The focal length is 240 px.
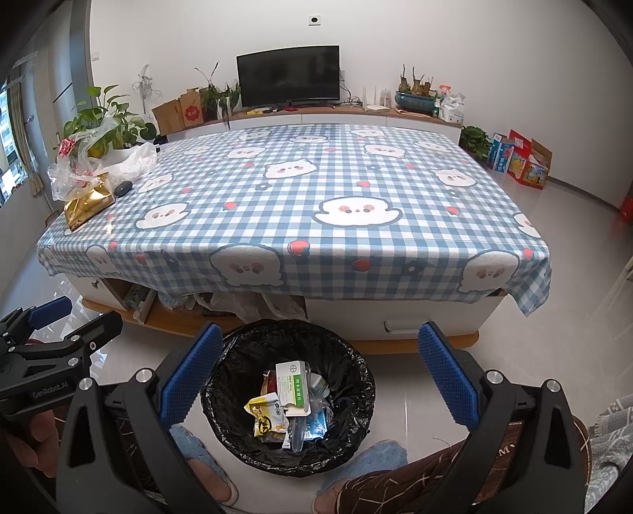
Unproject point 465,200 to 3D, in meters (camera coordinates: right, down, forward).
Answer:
(0.251, -0.101, 0.372)

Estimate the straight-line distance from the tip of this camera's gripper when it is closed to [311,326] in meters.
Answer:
0.320

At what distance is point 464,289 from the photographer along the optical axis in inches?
12.43

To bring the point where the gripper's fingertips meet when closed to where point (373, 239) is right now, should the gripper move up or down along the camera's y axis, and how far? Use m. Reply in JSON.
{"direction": "up", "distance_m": 0.058}

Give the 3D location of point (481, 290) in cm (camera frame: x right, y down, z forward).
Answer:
(24.5, 5.2, 31.7)

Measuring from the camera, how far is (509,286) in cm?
32.4

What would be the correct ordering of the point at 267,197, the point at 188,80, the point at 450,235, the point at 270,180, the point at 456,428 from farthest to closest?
the point at 188,80, the point at 456,428, the point at 270,180, the point at 267,197, the point at 450,235

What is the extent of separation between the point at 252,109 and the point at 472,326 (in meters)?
1.888

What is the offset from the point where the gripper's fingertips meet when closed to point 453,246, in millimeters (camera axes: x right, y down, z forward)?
(168, -51, 157)

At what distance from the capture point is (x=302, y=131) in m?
0.660

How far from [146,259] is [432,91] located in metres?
1.936

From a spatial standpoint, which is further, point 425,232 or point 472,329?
point 472,329

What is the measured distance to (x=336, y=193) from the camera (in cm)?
38.2

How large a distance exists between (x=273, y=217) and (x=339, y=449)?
14.12 inches

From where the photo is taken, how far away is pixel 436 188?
400mm

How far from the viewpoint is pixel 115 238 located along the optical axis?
1.063 ft

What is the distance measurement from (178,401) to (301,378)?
422 millimetres

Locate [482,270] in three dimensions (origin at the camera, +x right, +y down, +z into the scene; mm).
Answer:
(222, 18, 287)

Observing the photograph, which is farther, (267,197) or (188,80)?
(188,80)

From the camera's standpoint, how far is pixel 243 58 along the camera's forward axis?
4.017 feet

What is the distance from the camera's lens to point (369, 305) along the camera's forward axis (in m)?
0.423

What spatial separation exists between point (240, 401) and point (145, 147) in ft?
2.449

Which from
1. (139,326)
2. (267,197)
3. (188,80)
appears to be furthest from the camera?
(188,80)

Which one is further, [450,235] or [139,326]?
[139,326]

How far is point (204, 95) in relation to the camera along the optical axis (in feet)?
4.326

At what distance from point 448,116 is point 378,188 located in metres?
1.492

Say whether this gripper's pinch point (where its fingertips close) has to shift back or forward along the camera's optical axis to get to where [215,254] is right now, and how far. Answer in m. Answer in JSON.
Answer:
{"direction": "forward", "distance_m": 0.173}
